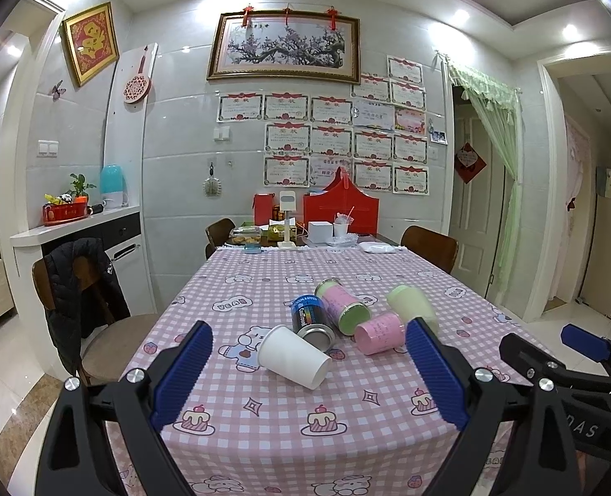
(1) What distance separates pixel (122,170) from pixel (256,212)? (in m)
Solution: 1.00
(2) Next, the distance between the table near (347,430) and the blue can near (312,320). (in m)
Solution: 0.18
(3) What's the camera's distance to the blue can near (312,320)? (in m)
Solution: 0.39
